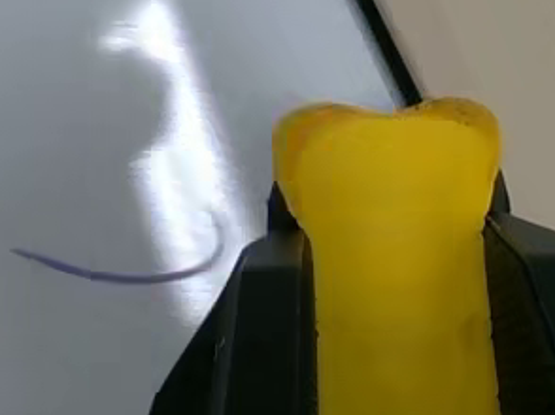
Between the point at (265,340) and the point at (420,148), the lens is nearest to the point at (265,340).
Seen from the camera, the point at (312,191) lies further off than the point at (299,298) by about 2.1 cm.
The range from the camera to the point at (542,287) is 7.5 cm.
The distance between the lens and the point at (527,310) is 7.3 cm.
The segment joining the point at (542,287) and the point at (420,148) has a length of 2.9 cm.
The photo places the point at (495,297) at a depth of 8.4 cm.
